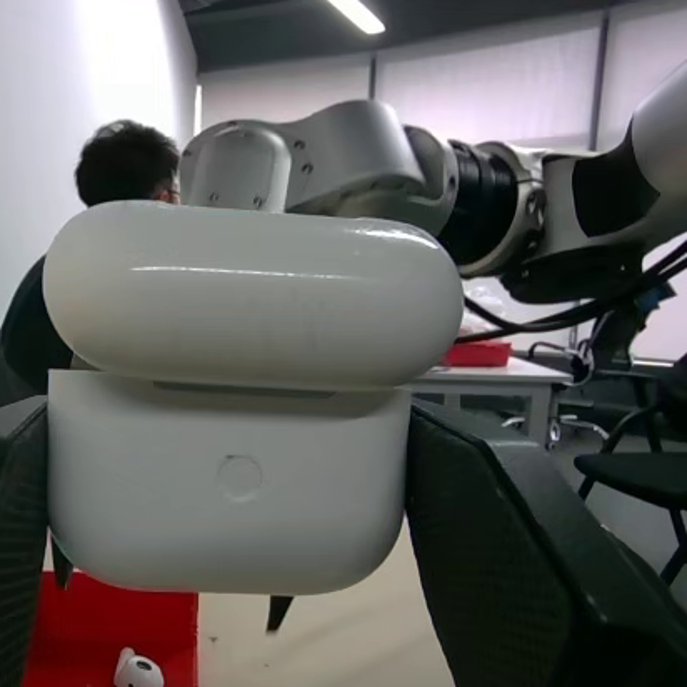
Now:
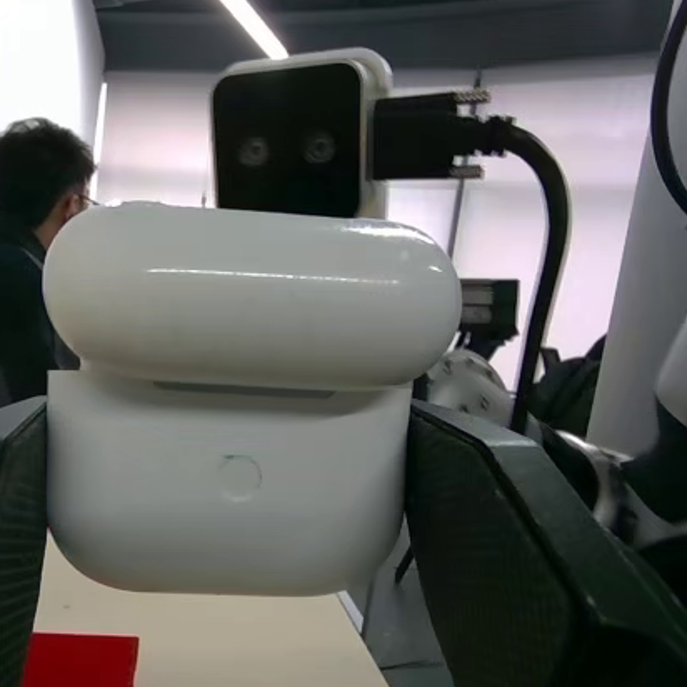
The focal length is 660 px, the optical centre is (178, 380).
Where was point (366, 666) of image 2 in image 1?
hidden
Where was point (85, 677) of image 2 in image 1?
[147, 616]
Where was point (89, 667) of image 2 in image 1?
[149, 606]
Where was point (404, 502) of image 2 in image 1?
on the gripper
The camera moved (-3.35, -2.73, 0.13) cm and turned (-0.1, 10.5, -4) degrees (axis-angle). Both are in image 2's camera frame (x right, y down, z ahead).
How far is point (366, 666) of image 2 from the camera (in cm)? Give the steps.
In image 1: hidden, so can't triangulate
Depth by eye ≈ 35.5 cm
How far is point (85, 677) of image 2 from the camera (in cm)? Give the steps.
In image 1: (147, 616)
Lens distortion: small
Without the rotation = (147, 616) rotated by (0.1, -10.5, 4) degrees = (6, 614)
Shift in x = 6 - 85 = -79 px
Pixels from centre = 6 - 178 = -172 px
Depth = (focal length · move right - pixels from centre · move ahead) / shift = (660 · (-3.35) - (-172) · 0.13) / (-79) = (-2211 - (-22.36)) / (-79) = -2188.64 / (-79) = 27.7 cm
